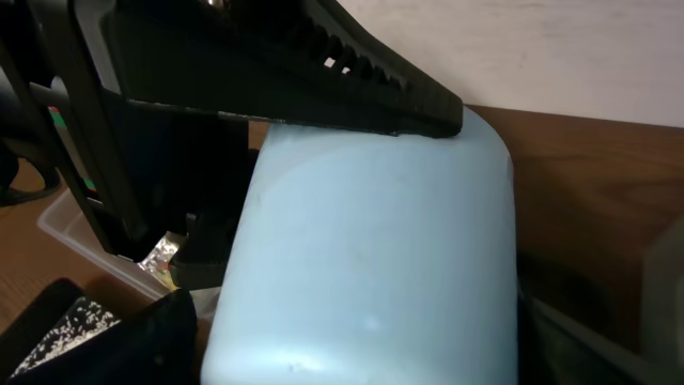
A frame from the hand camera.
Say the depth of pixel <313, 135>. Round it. 8 cm
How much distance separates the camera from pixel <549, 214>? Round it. 36 cm
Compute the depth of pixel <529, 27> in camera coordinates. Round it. 38 cm
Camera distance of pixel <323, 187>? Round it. 7 cm
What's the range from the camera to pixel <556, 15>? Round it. 36 cm
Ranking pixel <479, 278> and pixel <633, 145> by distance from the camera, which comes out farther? pixel <633, 145>
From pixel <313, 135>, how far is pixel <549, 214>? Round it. 36 cm
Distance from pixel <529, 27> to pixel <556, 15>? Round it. 3 cm
